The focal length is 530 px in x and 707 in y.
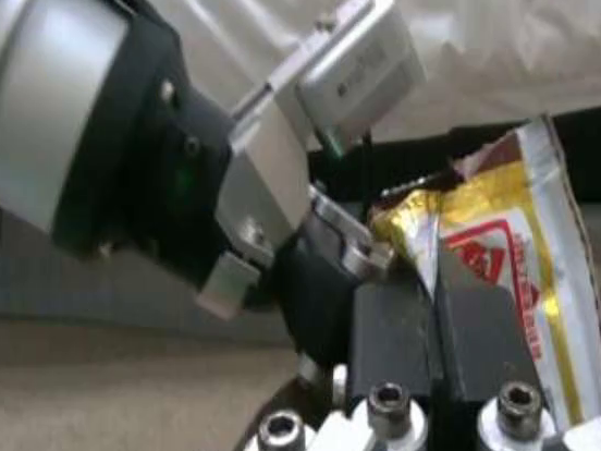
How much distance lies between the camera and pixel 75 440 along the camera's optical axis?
683mm

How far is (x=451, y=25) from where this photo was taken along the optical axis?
0.633 metres

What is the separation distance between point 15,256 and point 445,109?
62.9 cm

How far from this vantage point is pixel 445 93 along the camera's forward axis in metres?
0.688

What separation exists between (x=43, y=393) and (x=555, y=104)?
750 millimetres

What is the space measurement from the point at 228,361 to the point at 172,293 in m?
0.118

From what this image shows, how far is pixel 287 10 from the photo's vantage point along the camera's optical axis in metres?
0.615

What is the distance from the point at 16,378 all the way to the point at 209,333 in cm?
25.4

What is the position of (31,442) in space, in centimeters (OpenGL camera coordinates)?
(-32.3, -19.9, -68.3)

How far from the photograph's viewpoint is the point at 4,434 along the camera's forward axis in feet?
2.272

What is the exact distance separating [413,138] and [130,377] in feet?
1.512

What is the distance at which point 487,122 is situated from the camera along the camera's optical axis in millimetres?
715

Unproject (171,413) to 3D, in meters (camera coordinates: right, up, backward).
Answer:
(-0.165, -0.183, -0.707)

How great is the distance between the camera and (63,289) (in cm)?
83.3

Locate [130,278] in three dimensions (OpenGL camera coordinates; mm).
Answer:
(-244, -59, -813)

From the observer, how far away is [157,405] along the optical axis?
719 millimetres

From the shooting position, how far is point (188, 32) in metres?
0.627
